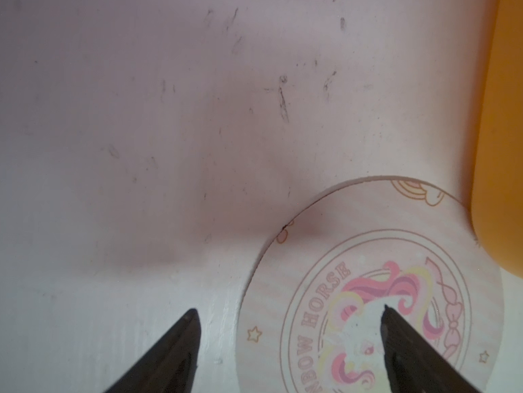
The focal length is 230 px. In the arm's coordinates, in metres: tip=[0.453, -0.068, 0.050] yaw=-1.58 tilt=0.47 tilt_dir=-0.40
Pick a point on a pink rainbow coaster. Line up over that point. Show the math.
Pink rainbow coaster: at (380, 245)
Spot straight below the gripper: (276, 289)
Gap right in the picture ≈ 0.063 m
Gap up in the picture ≈ 0.022 m
Picture right, in the arm's axes = (cos(yaw), sin(yaw)) = (cos(-1.58), sin(-1.58)) = (-0.009, -1.000)
Picture up, in the arm's axes = (-sin(yaw), cos(yaw)) = (1.000, -0.009)
Move = gap right × picture right + gap up × picture up = 0.063 × (-0.009, -1.000) + 0.022 × (1.000, -0.009) = (0.021, -0.063) m
Target = tip + move = (0.453, -0.068) + (0.021, -0.063) = (0.474, -0.131) m
Length of the move = √(0.021² + (-0.063)²) = 0.066 m
Lined up before the move (within 0.02 m)? 0.066 ≥ 0.02, so no
